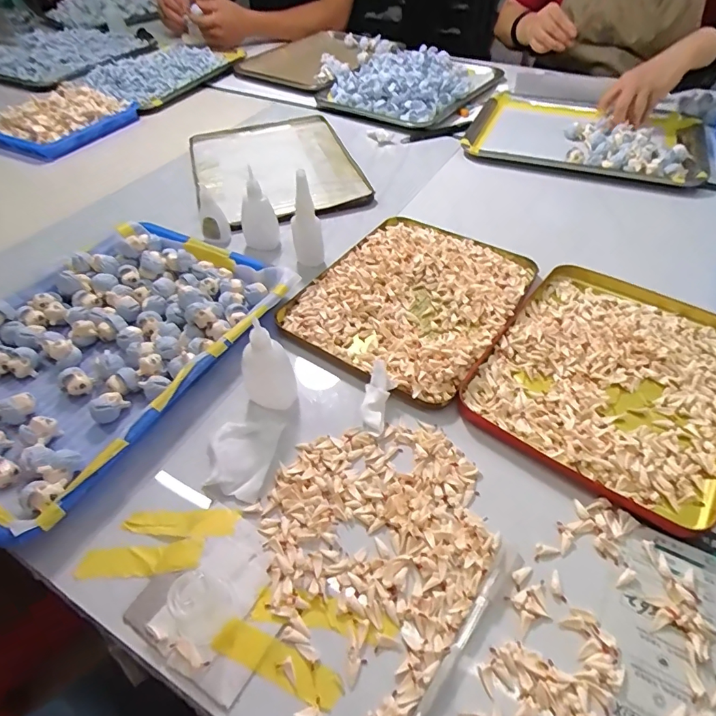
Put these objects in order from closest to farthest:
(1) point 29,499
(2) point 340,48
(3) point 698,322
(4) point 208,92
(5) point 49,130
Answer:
(1) point 29,499 < (3) point 698,322 < (5) point 49,130 < (4) point 208,92 < (2) point 340,48

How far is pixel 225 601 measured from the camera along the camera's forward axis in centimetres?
29.0

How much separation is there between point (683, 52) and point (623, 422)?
2.170 feet

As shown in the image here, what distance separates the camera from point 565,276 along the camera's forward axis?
19.71 inches

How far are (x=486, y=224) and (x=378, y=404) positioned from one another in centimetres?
50.4

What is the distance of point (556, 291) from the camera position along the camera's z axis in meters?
0.491

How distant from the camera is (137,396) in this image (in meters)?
0.412

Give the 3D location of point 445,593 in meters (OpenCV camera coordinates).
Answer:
(0.057, 0.154, 0.294)

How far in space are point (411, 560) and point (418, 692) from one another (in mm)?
73

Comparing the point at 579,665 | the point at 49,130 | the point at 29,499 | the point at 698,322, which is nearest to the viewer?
the point at 579,665

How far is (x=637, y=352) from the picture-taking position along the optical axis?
1.375 ft

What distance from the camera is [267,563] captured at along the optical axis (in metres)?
0.311

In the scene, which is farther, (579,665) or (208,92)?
(208,92)

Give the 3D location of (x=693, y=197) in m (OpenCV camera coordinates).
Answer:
(0.476, -0.227, 0.638)

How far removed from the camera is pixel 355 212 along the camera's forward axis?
0.615 m

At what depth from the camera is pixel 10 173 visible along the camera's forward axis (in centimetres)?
84.1

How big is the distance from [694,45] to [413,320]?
2.160ft

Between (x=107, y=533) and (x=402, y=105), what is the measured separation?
807 millimetres

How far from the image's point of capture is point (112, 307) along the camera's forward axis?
0.474 meters

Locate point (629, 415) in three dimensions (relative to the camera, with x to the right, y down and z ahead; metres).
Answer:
(0.229, 0.048, 0.380)

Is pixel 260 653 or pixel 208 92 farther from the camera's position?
pixel 208 92

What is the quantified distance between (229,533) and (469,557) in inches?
6.68

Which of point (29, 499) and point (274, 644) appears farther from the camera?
point (29, 499)
